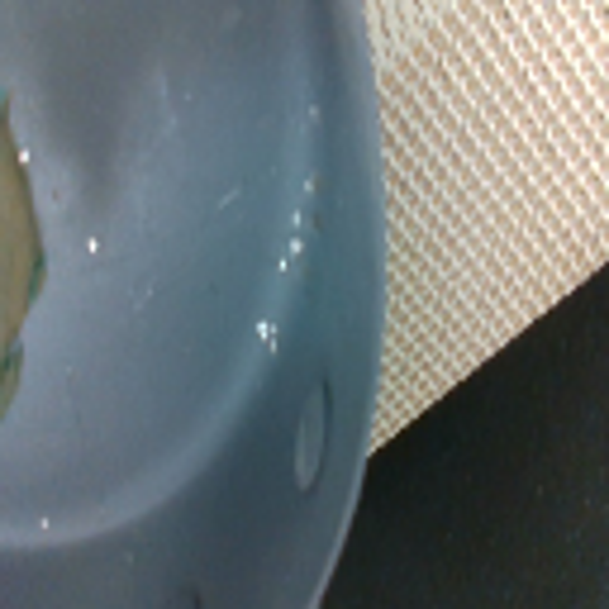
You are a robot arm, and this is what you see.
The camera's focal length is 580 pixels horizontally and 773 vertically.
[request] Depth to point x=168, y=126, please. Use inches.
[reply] The depth is 3.2 inches.
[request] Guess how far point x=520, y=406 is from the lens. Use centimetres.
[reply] Close to 10.4 centimetres.
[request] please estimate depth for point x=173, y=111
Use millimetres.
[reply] About 81 millimetres.
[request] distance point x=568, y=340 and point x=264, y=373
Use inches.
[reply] The distance is about 2.0 inches.
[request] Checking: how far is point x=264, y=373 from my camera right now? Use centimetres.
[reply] Somewhere near 8.7 centimetres.
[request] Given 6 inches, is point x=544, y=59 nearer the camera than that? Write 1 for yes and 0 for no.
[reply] 1
